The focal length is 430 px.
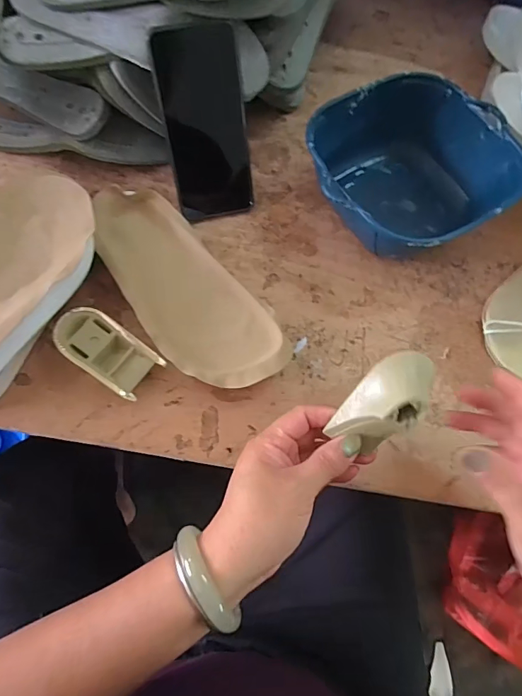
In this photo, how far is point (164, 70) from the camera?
0.373 m

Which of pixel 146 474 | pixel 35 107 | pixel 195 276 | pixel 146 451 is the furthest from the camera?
pixel 146 474

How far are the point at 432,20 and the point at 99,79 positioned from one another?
1.562 feet

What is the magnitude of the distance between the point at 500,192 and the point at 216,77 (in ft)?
0.988

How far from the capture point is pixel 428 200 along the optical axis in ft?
1.567

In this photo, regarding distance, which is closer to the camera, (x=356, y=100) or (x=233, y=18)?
(x=233, y=18)

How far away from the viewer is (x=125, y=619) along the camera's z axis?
0.867 ft

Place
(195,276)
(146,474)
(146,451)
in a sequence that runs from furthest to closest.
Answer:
(146,474) → (195,276) → (146,451)

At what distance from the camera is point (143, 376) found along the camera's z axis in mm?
379

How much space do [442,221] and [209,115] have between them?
264mm

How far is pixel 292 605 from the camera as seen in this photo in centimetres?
42.2

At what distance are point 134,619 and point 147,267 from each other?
27.9cm

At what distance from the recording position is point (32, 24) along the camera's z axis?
402 mm

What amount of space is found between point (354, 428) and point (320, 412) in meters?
0.028

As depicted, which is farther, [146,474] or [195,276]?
[146,474]

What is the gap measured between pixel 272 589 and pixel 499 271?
39.9 cm

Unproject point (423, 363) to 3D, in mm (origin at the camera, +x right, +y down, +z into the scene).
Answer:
(112, 11, 296)

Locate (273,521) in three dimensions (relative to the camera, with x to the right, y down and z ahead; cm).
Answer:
(0.8, 10.8, 26.7)

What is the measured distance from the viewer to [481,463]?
26.5 cm

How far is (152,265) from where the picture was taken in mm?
401

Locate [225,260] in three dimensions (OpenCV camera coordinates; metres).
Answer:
(-0.037, -0.090, 0.445)

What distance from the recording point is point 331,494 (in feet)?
1.581

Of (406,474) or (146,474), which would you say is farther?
(146,474)
